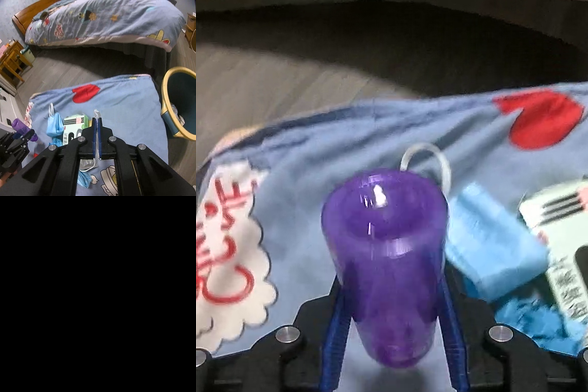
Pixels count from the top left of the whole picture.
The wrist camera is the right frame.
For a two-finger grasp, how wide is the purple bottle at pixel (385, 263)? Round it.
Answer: Approximately 3 cm
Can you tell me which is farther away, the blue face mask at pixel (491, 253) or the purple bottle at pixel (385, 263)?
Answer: The blue face mask
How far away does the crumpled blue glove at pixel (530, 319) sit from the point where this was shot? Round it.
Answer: Approximately 16 cm
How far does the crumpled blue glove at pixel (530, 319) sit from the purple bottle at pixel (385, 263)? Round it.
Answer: Approximately 13 cm
